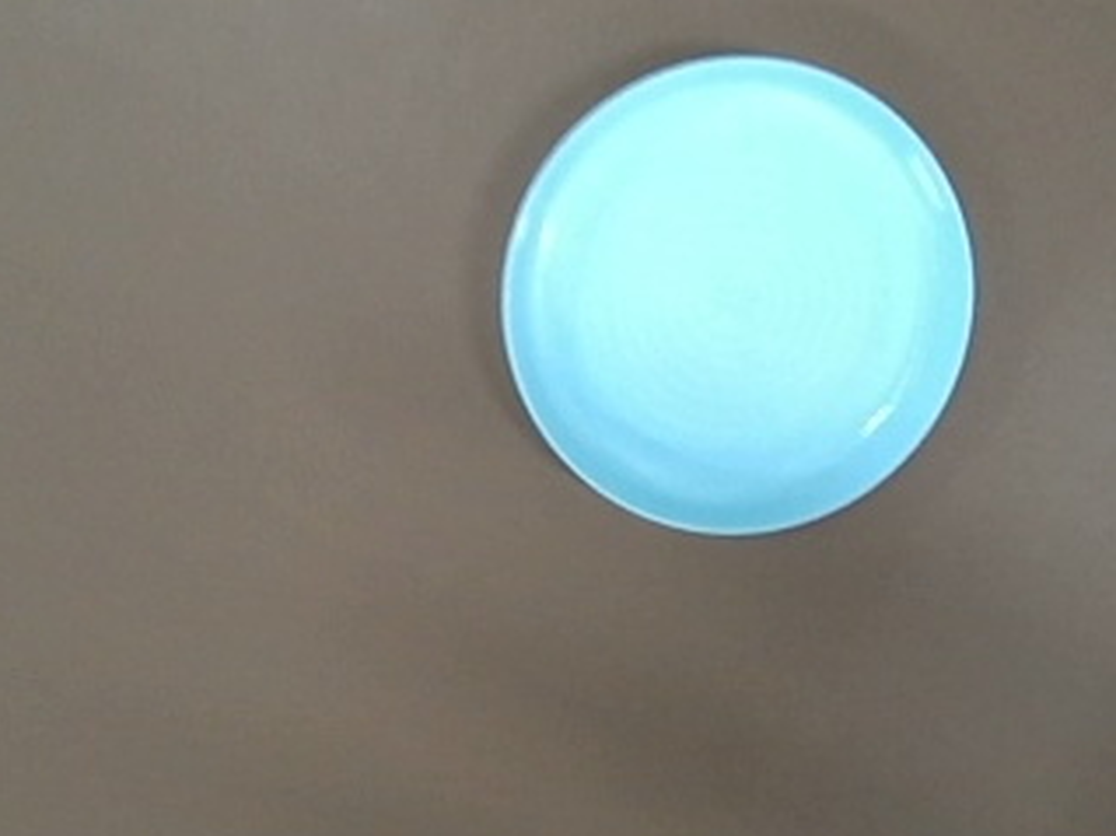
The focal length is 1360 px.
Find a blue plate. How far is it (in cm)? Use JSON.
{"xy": [739, 295], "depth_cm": 54.2}
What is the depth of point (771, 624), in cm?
58.4
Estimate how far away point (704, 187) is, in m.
0.531
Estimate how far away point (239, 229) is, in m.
0.528
